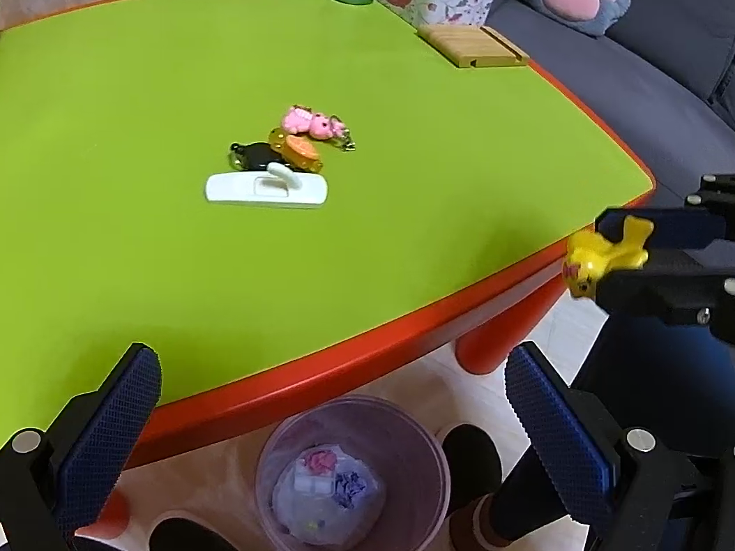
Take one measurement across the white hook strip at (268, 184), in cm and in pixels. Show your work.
Physical span ~ 7.5 cm
Endpoints: (206, 181), (327, 187)
Span in pixels = sqrt((327 - 206)**2 + (187 - 181)**2) = 121 px
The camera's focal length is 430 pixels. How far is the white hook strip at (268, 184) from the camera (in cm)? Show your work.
Distance = focal length * physical span / span in pixels = 430 * 7.5 / 121 = 26.7 cm
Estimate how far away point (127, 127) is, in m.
0.286
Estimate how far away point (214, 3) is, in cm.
45.1
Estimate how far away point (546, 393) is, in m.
0.084
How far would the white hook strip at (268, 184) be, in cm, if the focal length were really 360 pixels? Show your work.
Distance = focal length * physical span / span in pixels = 360 * 7.5 / 121 = 22.3 cm
